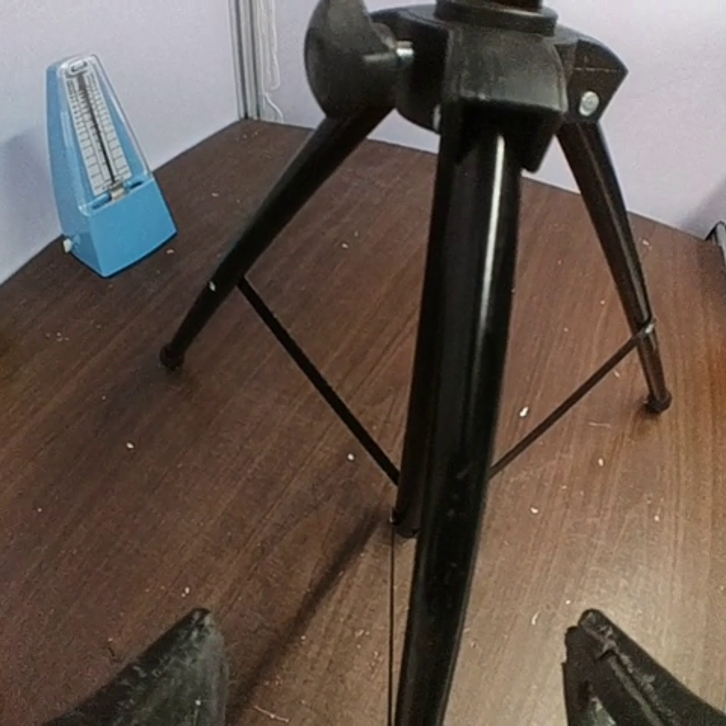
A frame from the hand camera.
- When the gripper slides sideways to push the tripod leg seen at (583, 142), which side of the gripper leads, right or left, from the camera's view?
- Right
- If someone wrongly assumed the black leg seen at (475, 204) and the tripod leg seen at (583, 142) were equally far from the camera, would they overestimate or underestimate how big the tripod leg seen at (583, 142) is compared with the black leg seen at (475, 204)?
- Underestimate
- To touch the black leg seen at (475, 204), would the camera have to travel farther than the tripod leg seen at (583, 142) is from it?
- No
